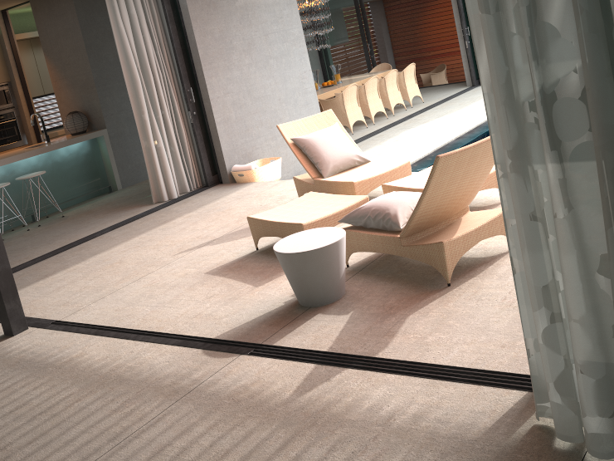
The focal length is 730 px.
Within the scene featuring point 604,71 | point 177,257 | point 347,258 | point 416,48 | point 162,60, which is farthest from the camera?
point 416,48

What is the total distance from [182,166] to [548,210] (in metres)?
7.02

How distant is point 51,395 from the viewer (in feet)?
14.0

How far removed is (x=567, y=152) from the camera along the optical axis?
247 cm

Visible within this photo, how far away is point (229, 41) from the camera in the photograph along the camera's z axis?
30.6 feet

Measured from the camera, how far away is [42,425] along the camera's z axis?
12.9 ft

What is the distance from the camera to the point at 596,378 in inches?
101

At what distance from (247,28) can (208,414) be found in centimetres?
695

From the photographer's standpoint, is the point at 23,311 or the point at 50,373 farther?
the point at 23,311

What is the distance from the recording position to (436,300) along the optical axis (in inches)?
172

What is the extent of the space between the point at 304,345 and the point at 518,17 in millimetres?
2334

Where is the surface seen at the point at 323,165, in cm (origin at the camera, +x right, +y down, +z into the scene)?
(16, -62, 703)

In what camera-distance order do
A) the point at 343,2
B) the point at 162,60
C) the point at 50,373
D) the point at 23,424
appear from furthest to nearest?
1. the point at 343,2
2. the point at 162,60
3. the point at 50,373
4. the point at 23,424

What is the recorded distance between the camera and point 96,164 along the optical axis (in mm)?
10545

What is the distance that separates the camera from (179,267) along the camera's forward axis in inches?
245

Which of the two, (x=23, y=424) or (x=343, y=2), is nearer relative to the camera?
(x=23, y=424)

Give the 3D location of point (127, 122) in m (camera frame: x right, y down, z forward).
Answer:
(-2.64, -1.59, 10.75)

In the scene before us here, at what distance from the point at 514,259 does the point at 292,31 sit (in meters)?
8.19

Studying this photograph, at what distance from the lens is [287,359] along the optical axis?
13.3 ft

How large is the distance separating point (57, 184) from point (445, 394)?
7.96 meters

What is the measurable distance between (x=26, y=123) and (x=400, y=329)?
9.27 m

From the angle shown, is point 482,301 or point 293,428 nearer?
point 293,428

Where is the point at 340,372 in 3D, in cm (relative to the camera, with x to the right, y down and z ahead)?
(17, 69, 374)
